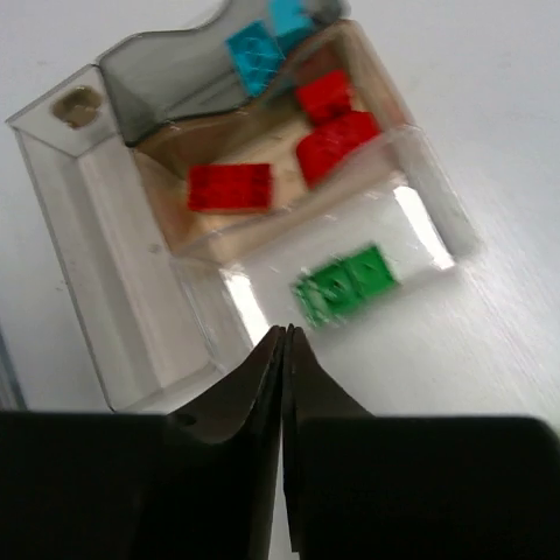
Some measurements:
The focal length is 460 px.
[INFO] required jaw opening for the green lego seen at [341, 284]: 3.5 cm.
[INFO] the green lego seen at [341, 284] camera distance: 28.4 cm.
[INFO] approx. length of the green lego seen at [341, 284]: 6.3 cm.
